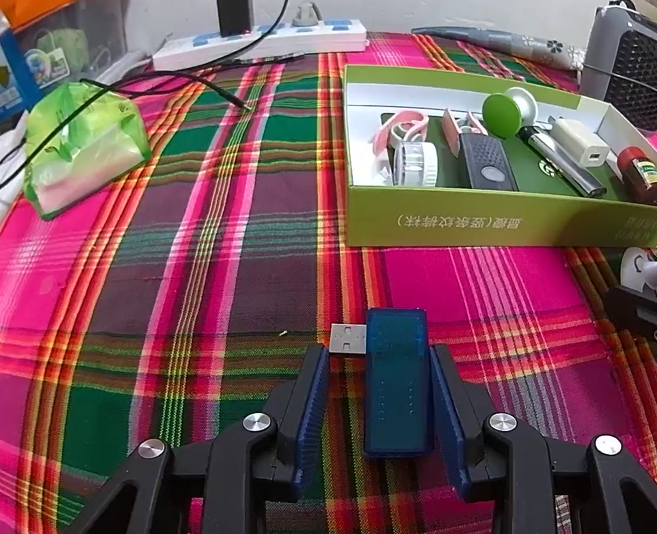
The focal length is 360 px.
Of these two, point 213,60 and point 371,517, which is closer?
point 371,517

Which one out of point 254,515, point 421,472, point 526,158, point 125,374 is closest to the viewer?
point 254,515

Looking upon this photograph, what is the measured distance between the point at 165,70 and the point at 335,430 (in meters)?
0.413

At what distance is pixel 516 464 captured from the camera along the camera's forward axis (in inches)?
2.25

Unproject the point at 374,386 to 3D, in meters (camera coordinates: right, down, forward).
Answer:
(0.014, 0.038, 0.108)

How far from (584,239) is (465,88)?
147 millimetres

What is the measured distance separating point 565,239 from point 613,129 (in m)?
0.175

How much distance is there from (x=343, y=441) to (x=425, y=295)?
69 millimetres

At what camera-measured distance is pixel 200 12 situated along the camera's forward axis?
46.5cm

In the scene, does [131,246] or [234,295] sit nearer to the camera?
[234,295]

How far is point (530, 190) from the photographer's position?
0.611ft

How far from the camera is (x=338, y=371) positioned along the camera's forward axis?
12.6cm

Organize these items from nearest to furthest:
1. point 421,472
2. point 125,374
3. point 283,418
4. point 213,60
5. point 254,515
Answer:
point 254,515
point 283,418
point 421,472
point 125,374
point 213,60

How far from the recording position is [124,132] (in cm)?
19.5

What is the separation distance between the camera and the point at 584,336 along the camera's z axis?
12.6 centimetres

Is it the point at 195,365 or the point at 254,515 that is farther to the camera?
the point at 195,365

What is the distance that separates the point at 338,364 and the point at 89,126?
214mm

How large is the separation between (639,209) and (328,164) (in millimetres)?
179

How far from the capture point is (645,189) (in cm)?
15.8

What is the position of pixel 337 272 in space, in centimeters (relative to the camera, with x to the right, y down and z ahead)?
(0.4, 0.3, 15.4)

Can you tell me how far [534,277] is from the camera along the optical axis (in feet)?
0.487

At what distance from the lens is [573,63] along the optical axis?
13.41 inches

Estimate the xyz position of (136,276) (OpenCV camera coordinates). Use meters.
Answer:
(-0.095, 0.005, 0.157)
